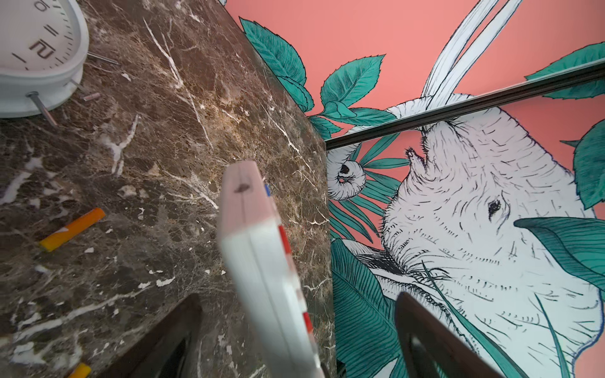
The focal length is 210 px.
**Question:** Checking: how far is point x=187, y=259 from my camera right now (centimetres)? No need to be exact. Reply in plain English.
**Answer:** The distance from the camera to point x=187, y=259 is 27 cm.

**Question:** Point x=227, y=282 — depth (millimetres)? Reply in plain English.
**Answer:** Point x=227, y=282 sits 319 mm from the camera.

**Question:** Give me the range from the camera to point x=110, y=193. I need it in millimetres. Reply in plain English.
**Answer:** The camera sees point x=110, y=193 at a depth of 210 mm.

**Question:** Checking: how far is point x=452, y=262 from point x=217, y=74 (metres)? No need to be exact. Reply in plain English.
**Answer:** From point x=452, y=262 to point x=217, y=74 it is 0.74 m.

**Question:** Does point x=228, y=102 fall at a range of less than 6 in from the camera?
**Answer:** Nope

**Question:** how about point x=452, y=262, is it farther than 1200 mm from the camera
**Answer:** Nope

